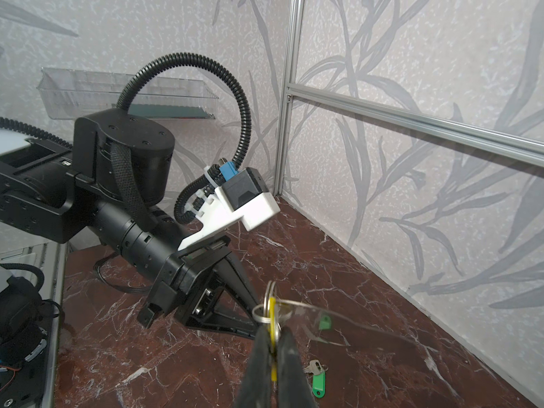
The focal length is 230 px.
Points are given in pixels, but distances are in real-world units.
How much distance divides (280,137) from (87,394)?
2.721ft

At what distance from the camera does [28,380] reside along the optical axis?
372 millimetres

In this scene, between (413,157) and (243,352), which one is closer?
(243,352)

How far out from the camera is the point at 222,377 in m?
0.411

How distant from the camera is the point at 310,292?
581 mm

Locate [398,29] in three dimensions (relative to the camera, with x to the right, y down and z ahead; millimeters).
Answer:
(285, -367, 519)

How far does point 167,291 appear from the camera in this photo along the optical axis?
7.08 inches

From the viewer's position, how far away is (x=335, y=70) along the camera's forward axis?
26.53 inches

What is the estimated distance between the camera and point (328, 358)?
45.3 centimetres

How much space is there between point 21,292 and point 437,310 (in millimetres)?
842

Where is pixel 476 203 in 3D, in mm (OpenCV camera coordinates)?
(416, -1, 469)

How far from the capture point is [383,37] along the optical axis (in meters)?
0.549

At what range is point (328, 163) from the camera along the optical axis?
76.6 centimetres

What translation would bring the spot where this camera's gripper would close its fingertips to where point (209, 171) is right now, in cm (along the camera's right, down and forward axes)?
(-5.7, -7.9, 12.2)

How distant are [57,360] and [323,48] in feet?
3.043

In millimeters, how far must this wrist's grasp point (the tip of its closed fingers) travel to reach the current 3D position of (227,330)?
141

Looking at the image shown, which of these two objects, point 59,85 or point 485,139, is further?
point 59,85

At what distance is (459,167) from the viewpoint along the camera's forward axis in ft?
1.573

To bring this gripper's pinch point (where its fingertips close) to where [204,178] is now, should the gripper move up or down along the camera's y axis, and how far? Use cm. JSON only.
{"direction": "up", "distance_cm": 7.4}

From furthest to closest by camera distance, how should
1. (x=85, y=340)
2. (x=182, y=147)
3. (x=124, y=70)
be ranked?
(x=182, y=147) > (x=124, y=70) > (x=85, y=340)

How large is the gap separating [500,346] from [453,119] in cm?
45.2

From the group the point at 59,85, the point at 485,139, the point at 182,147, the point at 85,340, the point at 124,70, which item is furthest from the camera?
the point at 182,147

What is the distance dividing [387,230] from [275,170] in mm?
497

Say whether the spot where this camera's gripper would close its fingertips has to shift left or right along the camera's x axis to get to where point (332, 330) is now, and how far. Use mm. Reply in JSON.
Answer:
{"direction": "right", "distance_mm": 133}

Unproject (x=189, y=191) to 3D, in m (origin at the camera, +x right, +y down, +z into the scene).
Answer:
(-0.083, -0.012, 0.229)

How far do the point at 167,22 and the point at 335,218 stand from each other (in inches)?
27.92

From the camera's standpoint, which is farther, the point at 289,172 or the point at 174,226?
the point at 289,172
